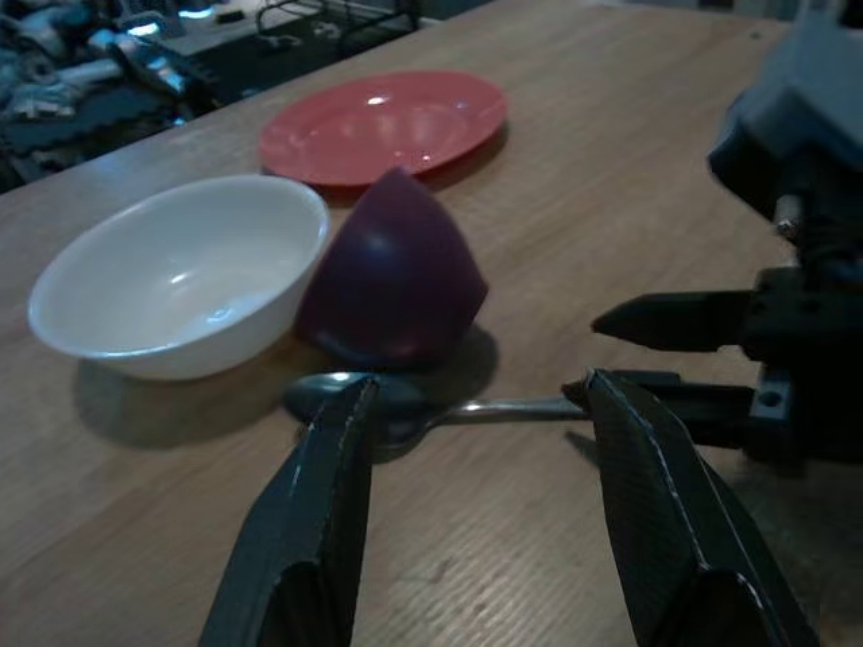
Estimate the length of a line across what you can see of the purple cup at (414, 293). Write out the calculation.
Physical size ≈ 6.9 cm
Endpoints: (332, 242), (468, 327)
Size in the image = √((468 - 332)² + (327 - 242)²) = 160 px
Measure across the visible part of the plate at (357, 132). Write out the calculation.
Physical size ≈ 20.4 cm
Endpoints: (259, 154), (504, 100)
Size in the image = √((504 - 259)² + (154 - 100)²) = 251 px
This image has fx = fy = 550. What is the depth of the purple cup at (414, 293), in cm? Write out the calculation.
Depth = focal length × physical size / size in the image = 550 × 6.9 / 160 = 23.7 cm
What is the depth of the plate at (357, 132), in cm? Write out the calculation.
Depth = focal length × physical size / size in the image = 550 × 20.4 / 251 = 44.7 cm
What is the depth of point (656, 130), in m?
0.418
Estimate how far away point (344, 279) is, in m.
0.230
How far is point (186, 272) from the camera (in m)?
0.328
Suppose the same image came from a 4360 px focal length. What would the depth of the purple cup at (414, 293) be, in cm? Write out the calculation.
Depth = focal length × physical size / size in the image = 4360 × 6.9 / 160 = 188.0 cm
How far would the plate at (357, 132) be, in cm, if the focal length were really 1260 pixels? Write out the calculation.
Depth = focal length × physical size / size in the image = 1260 × 20.4 / 251 = 102.4 cm
